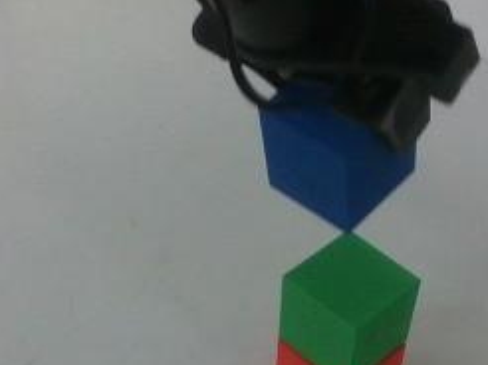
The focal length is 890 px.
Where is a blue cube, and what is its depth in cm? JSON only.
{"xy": [332, 157], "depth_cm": 38.0}
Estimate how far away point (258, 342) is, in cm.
54.6
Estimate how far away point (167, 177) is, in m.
0.642
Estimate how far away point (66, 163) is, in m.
0.647
